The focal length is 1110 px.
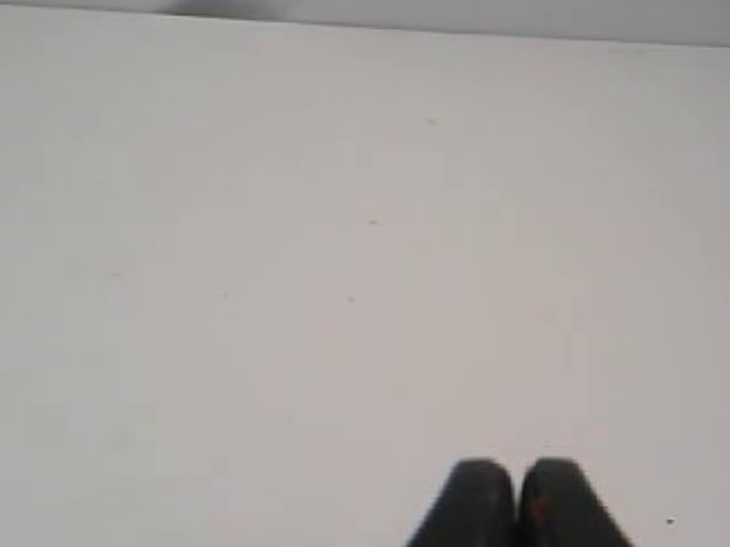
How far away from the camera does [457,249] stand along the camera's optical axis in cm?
49.9

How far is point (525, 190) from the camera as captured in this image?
545 mm

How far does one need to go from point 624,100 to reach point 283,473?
0.354 meters

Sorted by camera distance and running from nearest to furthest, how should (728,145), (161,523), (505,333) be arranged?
1. (161,523)
2. (505,333)
3. (728,145)

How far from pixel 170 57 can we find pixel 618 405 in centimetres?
37.6

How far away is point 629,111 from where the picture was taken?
0.624 meters

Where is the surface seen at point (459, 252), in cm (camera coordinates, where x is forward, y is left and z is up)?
(49.7, -4.2, 1.0)

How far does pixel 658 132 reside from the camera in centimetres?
60.3

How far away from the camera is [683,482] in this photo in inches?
14.71

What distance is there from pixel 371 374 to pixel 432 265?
0.080 meters

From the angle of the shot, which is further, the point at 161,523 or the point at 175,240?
the point at 175,240

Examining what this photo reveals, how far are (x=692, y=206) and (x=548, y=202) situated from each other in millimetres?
72

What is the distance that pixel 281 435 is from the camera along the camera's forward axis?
396mm

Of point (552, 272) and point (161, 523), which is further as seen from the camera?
point (552, 272)

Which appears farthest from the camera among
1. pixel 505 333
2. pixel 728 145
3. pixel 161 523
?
pixel 728 145

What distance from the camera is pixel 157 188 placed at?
21.28 inches

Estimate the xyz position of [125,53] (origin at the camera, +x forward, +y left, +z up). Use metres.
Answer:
(0.671, 0.137, 0.127)

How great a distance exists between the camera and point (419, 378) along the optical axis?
0.422 metres

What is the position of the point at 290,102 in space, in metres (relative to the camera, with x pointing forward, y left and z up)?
(0.621, 0.040, 0.093)

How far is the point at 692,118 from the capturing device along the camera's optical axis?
61.8 centimetres

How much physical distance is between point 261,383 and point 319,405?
0.026 m

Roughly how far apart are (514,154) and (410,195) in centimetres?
7.2
